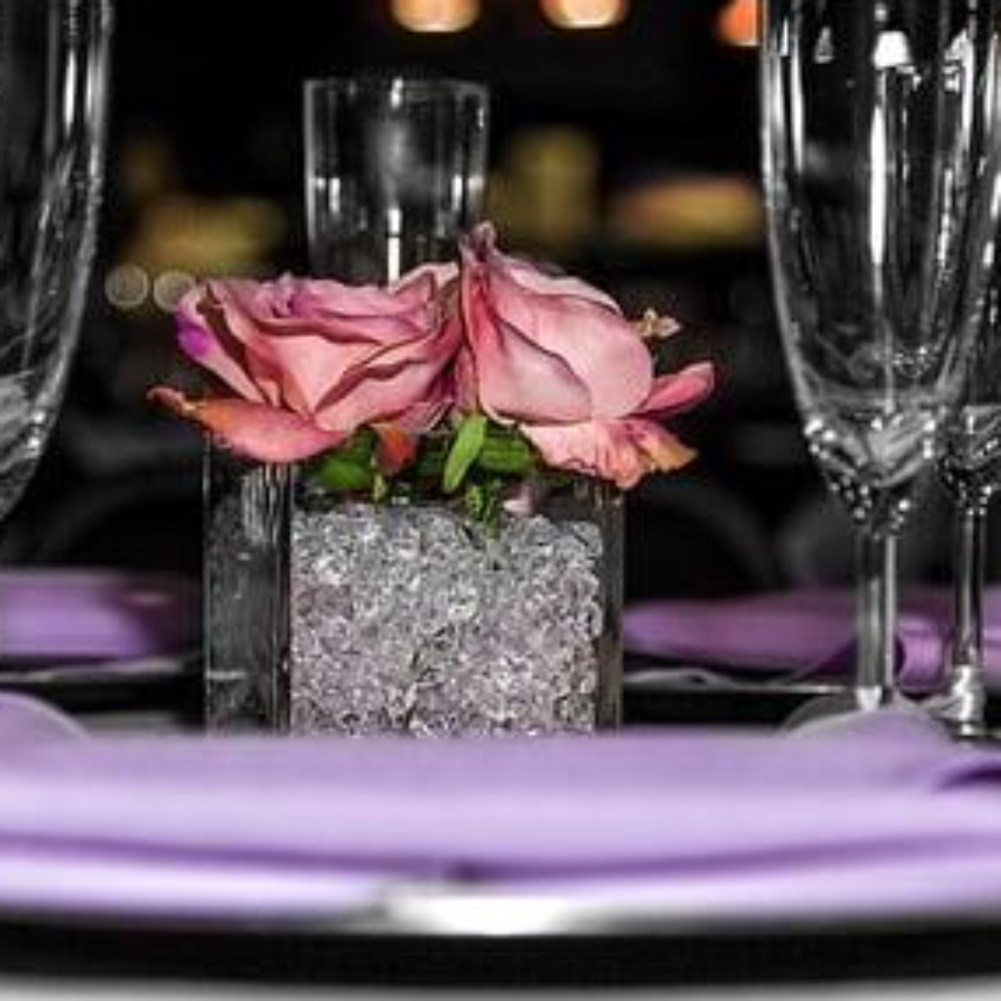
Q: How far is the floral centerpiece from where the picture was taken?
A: Its depth is about 1.56 metres.
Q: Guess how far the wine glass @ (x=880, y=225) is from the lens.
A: Looks like 1.57 metres.
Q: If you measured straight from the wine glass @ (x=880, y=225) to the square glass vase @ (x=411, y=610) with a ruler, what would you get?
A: They're about 0.18 metres apart.
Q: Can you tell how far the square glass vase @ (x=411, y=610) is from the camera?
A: 1.55 metres, roughly.
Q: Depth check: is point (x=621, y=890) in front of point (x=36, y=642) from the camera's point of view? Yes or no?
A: yes
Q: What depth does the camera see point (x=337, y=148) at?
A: About 1.87 metres.
